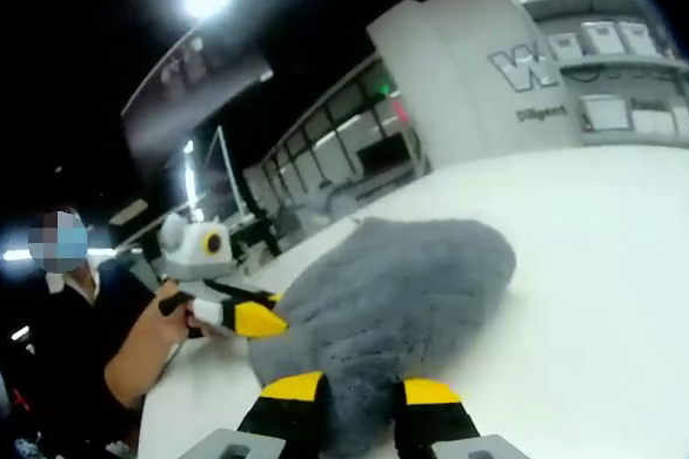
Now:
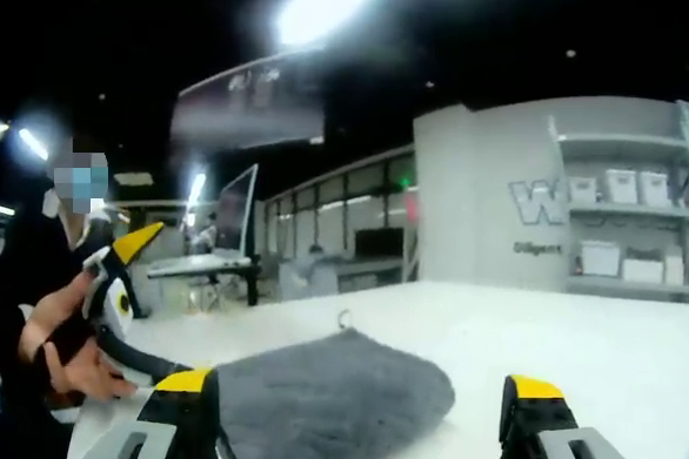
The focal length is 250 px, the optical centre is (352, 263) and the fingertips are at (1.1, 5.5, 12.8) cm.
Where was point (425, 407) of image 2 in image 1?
[483, 273]
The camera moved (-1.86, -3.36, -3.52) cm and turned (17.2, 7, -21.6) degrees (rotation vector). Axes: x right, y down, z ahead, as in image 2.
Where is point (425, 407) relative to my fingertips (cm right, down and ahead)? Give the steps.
In image 1: (483, 273)
Lens distortion: too large to triangulate
Estimated depth: about 17.3 cm
Right of the camera: about 5.9 cm
Down from the camera: about 11.8 cm
From the fingertips = (right, down, depth) - fingertips = (5.9, 11.8, 17.3) - (1.1, 5.5, 12.8) = (4.8, 6.3, 4.5) cm
Between the fingers? no
